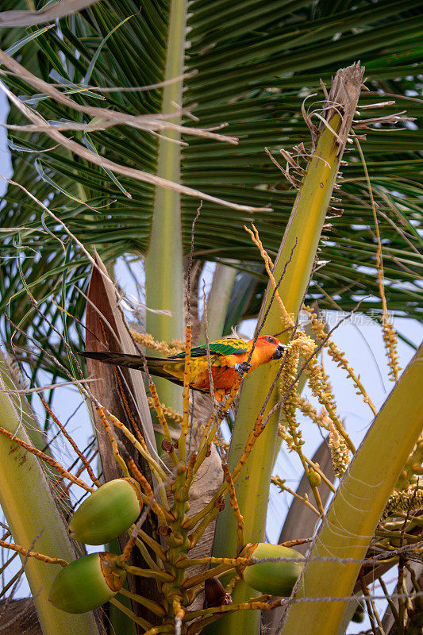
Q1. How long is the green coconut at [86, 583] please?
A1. 4 in

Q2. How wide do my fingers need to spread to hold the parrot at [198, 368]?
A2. 3 in

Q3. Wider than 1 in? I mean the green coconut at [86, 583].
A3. Yep

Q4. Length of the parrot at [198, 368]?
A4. 12 in

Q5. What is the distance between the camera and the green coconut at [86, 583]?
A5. 43 in

